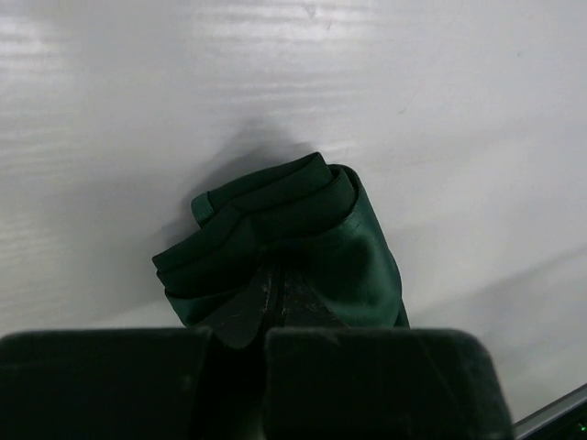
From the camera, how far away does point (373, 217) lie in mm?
143

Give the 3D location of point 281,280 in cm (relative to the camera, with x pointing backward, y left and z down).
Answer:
(-11.4, 0.5, 1.7)

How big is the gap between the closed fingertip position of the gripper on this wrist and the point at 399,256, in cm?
7.4

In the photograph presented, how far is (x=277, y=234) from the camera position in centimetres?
13.0

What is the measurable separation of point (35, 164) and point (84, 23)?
0.144 ft

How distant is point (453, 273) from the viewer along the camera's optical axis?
0.219 meters

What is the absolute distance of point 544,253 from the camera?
25.4 centimetres

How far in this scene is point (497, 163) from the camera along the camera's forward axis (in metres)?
0.193

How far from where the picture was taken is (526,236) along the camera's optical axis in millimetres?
235

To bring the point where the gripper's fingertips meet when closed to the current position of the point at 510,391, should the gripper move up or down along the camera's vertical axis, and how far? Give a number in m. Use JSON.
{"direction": "down", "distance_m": 0.142}

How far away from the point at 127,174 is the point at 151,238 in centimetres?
2.6

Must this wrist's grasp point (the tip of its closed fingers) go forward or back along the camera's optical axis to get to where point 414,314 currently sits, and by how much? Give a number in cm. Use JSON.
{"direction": "forward", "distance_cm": 7.1}

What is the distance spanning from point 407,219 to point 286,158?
77mm

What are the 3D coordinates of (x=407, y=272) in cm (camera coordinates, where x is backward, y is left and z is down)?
(-20.0, -6.2, 2.7)

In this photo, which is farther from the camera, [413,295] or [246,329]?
[413,295]

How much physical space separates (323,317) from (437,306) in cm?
16.8

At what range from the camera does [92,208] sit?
119 mm

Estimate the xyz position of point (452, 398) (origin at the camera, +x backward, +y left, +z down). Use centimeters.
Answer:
(-3.0, -1.3, 1.5)

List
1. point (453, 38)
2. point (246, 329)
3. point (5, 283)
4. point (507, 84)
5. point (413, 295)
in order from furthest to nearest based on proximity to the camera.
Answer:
point (413, 295) > point (507, 84) > point (453, 38) > point (5, 283) > point (246, 329)

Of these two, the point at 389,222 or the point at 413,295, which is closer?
the point at 389,222

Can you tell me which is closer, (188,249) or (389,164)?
(188,249)

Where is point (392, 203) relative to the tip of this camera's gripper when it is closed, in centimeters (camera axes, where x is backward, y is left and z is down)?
(-2.4, -5.2, -2.7)

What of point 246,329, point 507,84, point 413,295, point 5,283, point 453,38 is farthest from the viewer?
point 413,295

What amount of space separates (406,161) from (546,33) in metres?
0.091

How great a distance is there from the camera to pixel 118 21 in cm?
10.2

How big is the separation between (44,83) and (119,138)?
2.4 centimetres

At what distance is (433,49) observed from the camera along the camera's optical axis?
147mm
